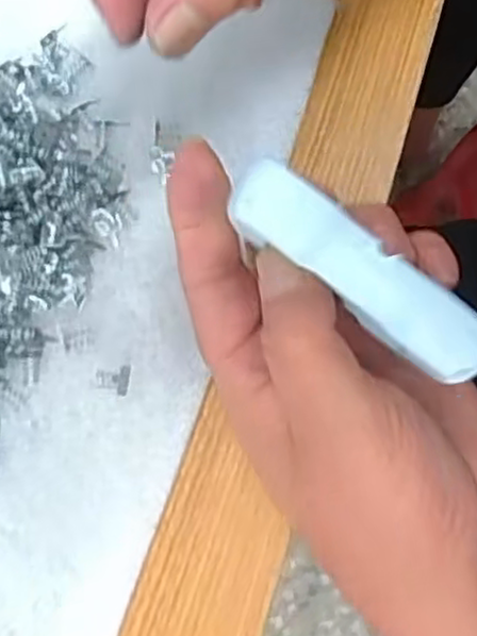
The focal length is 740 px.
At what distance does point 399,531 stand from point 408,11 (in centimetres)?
21.7

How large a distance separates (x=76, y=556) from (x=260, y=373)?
0.323 ft

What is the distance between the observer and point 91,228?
0.29m

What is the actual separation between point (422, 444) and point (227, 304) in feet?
0.24

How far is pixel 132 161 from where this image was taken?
295 millimetres

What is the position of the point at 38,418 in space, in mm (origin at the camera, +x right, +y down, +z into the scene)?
(-69, 32, 291)

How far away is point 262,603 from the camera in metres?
0.28

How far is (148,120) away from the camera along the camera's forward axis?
295mm

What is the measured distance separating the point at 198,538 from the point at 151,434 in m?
0.04

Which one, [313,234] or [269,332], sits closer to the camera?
[313,234]

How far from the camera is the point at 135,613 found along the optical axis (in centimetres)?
29.0

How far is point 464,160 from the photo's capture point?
70.3 centimetres

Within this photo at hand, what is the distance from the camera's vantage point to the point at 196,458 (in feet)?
0.95

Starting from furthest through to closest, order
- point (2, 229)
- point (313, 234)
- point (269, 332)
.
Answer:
point (2, 229)
point (269, 332)
point (313, 234)

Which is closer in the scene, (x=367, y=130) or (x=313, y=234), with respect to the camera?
(x=313, y=234)

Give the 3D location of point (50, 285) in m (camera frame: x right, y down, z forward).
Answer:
(-0.068, -0.015, 0.289)

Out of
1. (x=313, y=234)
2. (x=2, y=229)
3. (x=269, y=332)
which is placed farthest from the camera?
(x=2, y=229)

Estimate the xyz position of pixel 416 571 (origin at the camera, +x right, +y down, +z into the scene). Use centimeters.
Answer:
(5.0, 6.7, 22.0)

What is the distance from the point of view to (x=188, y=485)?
0.29 m

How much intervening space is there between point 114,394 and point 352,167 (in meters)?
0.12

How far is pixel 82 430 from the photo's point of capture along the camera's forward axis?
0.29m

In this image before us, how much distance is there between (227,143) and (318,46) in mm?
60
